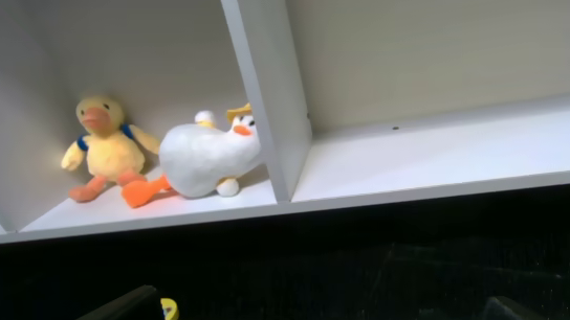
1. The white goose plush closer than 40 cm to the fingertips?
Yep
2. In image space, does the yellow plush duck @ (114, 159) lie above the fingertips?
Yep
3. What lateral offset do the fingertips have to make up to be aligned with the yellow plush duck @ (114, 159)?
26.9 cm to the left
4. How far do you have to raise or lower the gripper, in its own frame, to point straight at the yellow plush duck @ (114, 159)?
9.3 cm down
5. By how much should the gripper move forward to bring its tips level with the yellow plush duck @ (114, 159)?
31.3 cm
